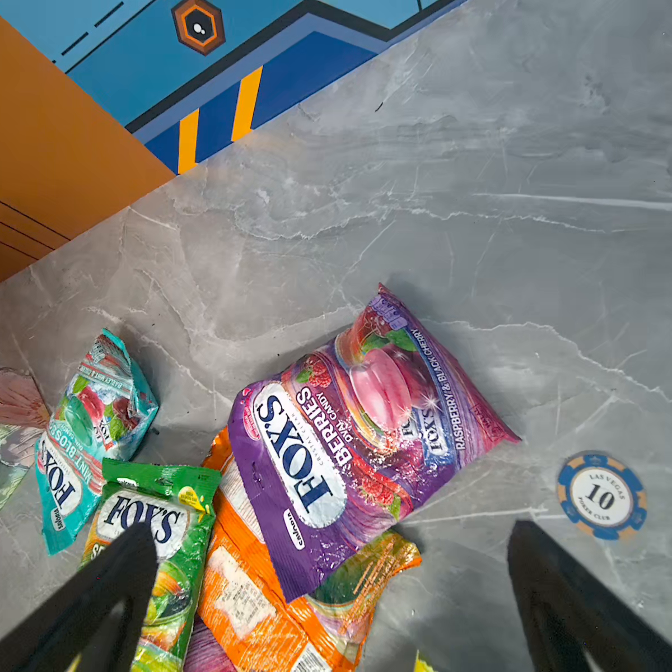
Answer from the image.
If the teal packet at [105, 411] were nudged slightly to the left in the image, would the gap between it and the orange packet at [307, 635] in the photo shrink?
no
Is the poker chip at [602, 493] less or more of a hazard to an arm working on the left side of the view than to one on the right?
less
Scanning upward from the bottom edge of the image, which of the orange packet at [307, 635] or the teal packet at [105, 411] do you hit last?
the teal packet
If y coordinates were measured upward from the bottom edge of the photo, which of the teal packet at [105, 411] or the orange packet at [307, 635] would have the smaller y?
the orange packet
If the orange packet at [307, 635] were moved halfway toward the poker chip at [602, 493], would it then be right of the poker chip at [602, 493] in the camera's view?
no
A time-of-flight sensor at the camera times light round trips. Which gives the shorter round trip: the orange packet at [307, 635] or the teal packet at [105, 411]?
the orange packet
